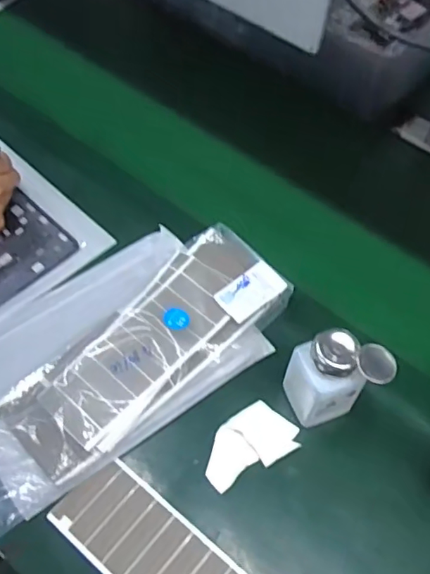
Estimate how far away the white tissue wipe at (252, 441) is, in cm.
51.0
